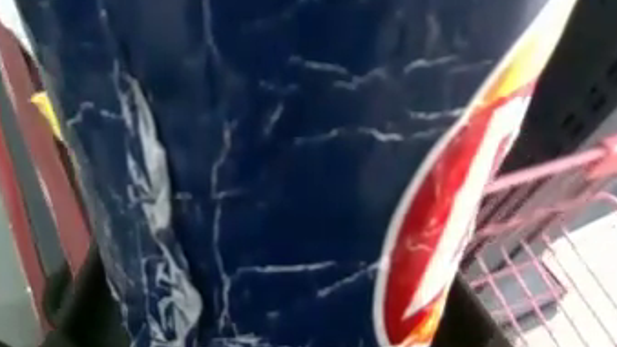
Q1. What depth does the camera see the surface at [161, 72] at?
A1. roughly 4.9 cm

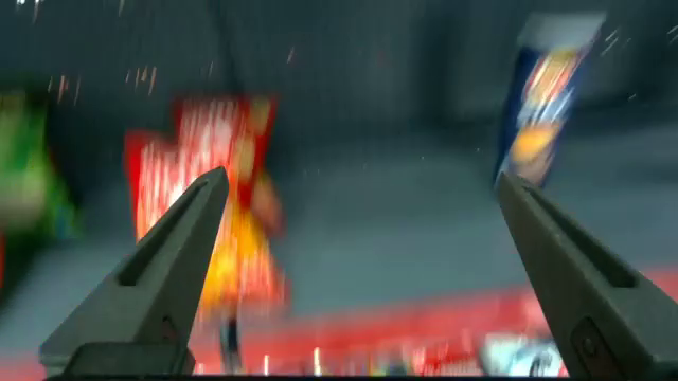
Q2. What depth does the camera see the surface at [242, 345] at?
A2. roughly 28.4 cm

